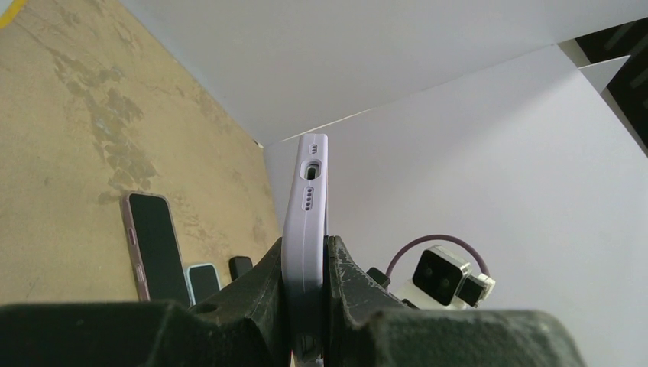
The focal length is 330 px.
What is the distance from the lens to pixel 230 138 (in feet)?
2.457

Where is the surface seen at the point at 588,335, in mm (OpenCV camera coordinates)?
(556, 318, 696)

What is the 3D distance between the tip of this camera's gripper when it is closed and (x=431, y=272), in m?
0.196

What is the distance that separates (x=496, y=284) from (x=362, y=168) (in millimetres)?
442

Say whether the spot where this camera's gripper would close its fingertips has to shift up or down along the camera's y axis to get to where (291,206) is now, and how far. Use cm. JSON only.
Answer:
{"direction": "up", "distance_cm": 1.9}

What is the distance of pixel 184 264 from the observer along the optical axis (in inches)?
17.24

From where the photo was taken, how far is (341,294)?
3.14 inches

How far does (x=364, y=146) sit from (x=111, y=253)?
28.61 inches

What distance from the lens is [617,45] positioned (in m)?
2.078

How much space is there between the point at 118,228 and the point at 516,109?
0.940 m

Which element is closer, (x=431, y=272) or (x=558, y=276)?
(x=431, y=272)

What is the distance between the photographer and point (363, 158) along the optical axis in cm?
94.2

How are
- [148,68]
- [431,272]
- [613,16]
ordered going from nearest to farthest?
[431,272], [148,68], [613,16]

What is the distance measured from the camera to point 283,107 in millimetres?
871

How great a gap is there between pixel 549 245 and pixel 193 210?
30.62 inches

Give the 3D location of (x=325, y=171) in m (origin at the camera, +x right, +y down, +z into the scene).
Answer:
(-0.001, -0.005, 0.113)

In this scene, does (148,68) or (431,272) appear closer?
(431,272)

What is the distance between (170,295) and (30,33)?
30.0 centimetres

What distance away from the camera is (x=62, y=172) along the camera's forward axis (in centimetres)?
30.2

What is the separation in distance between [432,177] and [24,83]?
808mm

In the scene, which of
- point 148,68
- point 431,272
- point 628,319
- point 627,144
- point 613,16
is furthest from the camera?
point 613,16

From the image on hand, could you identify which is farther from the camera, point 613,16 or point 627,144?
point 613,16

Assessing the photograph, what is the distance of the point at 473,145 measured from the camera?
0.879 metres

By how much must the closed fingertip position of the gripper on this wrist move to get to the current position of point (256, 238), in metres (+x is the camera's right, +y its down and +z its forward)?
(-0.149, 0.088, 0.562)

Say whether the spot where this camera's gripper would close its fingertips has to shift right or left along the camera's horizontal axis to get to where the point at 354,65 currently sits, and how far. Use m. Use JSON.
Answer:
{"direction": "right", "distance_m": 0.071}

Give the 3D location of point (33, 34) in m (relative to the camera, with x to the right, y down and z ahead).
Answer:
(-0.290, -0.150, 0.320)

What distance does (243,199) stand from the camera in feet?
2.326
